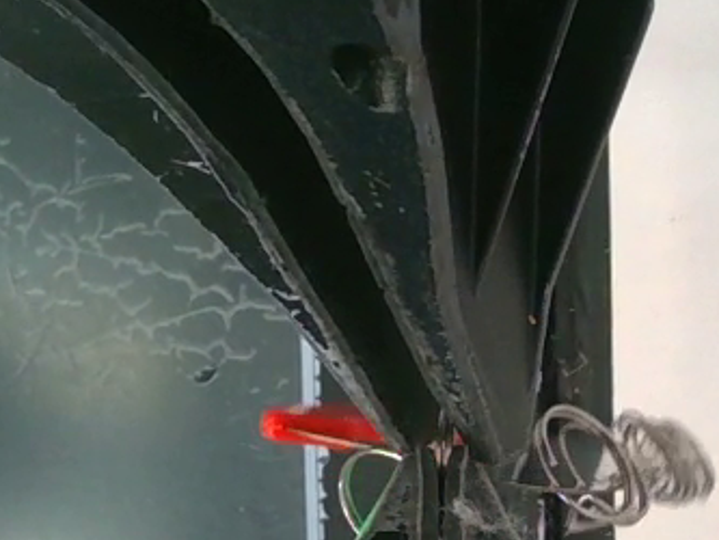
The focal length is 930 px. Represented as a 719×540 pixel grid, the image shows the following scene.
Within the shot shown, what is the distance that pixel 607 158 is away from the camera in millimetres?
462

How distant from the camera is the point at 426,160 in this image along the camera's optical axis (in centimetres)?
10.0

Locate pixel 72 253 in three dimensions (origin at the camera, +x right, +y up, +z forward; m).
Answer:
(-0.162, 0.008, 0.553)

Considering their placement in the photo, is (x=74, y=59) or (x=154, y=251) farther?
(x=154, y=251)

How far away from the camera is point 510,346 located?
13.9 cm

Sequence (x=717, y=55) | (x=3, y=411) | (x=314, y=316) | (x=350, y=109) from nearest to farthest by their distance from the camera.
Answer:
(x=350, y=109)
(x=314, y=316)
(x=717, y=55)
(x=3, y=411)

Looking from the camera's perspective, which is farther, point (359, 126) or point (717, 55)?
point (717, 55)

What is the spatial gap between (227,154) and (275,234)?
1.3 centimetres

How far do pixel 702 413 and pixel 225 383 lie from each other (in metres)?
0.25

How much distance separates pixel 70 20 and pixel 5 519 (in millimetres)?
525

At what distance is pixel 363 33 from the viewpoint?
0.09 meters

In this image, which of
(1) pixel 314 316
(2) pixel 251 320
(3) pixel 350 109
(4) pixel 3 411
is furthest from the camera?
(4) pixel 3 411

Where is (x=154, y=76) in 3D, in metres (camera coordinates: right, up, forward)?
(-0.021, 0.020, 0.102)

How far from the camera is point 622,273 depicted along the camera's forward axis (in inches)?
17.94

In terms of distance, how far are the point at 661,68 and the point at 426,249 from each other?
385 mm

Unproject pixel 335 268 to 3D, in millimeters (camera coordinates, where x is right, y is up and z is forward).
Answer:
(-3, 0, 125)

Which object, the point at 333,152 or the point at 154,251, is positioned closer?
the point at 333,152

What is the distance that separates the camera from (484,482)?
124 millimetres

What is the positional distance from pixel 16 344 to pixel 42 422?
48 millimetres

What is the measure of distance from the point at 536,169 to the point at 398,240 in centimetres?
4.1

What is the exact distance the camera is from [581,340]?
46.2 cm

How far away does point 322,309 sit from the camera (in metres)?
0.13

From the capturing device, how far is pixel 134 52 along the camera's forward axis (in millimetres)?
100
